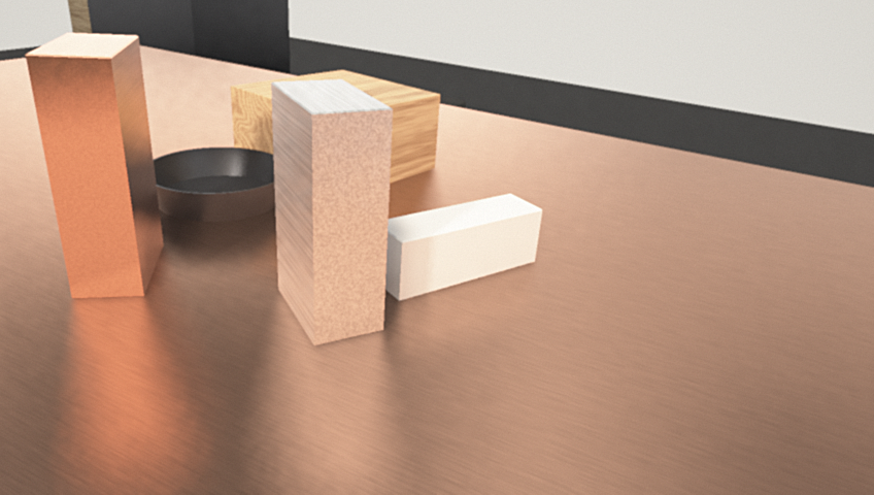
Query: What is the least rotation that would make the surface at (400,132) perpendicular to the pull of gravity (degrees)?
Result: 90 degrees.
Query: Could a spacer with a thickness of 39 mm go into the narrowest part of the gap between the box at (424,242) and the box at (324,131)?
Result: No.
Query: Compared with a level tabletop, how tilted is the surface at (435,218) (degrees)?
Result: 0 degrees.
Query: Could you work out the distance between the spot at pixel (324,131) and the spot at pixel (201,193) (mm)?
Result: 216 mm.
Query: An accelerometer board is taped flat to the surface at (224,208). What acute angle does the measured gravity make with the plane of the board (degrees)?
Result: 18 degrees.
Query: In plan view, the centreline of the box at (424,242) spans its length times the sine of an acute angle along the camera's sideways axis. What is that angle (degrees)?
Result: 52 degrees.
